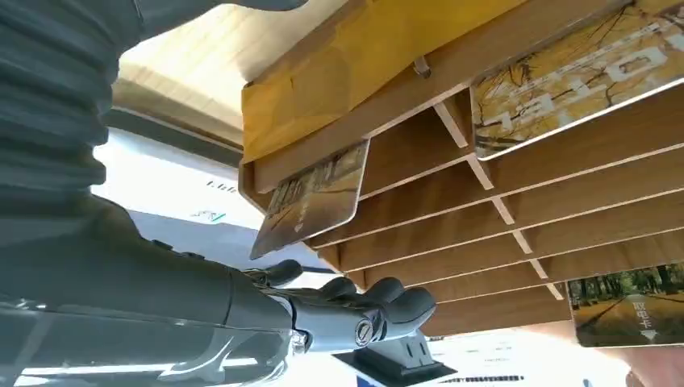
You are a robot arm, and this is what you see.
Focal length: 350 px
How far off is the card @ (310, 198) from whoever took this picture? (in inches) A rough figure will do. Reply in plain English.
Seen from the camera, the card @ (310, 198) lies at a depth of 5 in.
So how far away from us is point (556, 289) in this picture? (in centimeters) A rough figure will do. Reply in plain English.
From the lens, point (556, 289) is about 19 cm away.
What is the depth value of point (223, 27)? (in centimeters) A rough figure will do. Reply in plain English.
Seen from the camera, point (223, 27) lies at a depth of 16 cm.
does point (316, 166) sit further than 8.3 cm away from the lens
Yes.
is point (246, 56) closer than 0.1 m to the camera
No.
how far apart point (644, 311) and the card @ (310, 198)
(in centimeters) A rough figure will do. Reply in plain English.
The estimated distance from the card @ (310, 198) to point (644, 311) is 15 cm.
